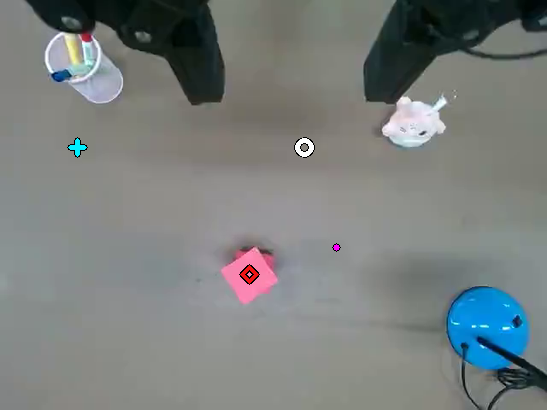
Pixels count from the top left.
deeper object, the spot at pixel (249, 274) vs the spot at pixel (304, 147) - the spot at pixel (304, 147)
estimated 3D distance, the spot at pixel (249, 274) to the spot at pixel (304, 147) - 0.268 m
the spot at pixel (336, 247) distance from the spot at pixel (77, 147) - 0.513 m
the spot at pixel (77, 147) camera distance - 0.612 m
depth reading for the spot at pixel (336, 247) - 0.598 m
